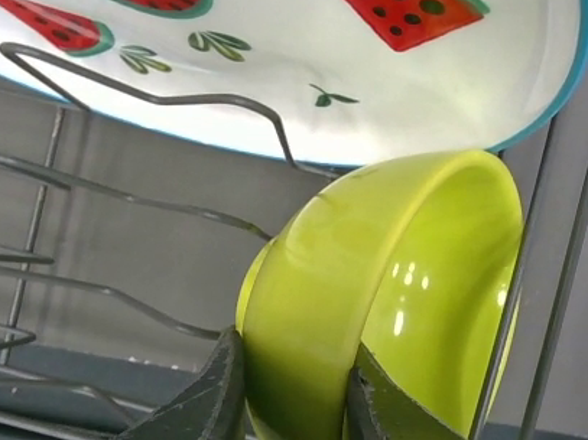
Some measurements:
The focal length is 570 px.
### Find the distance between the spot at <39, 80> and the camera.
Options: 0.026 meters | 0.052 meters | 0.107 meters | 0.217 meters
0.217 meters

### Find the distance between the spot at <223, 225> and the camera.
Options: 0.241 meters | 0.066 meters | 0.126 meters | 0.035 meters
0.241 meters

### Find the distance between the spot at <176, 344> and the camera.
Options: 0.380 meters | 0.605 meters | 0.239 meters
0.239 meters

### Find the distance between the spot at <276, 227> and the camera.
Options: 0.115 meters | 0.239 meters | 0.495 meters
0.239 meters

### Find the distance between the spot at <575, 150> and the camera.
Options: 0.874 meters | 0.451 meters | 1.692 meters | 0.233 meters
0.233 meters

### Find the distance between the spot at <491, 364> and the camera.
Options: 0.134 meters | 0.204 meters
0.204 meters

